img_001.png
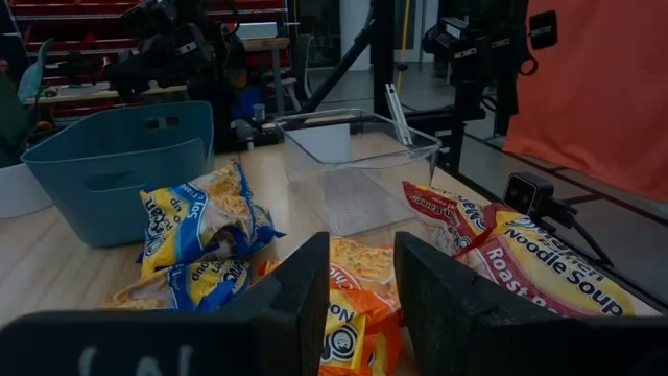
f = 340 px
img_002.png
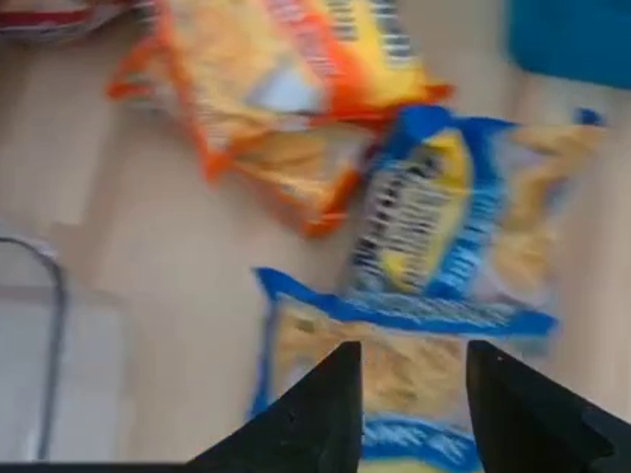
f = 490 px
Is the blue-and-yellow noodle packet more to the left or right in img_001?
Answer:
left
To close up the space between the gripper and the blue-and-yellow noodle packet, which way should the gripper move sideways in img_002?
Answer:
right
